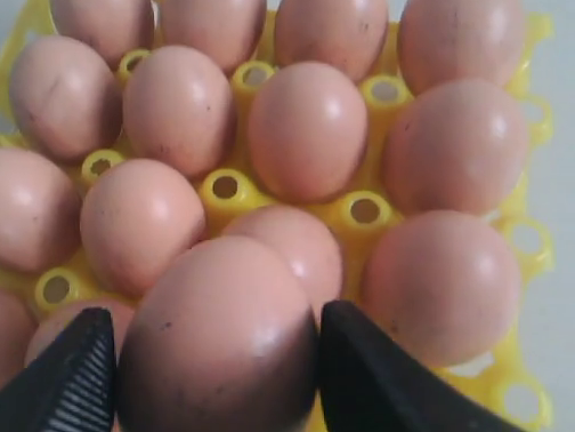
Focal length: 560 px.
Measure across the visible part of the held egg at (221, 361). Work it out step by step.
Real size ≈ 3.8 cm
Opposite edges: (120, 361), (316, 361)
Apparent size = 316 - 120 = 196 px
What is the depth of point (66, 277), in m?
0.191
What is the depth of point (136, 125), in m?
0.194
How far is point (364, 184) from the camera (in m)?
0.193
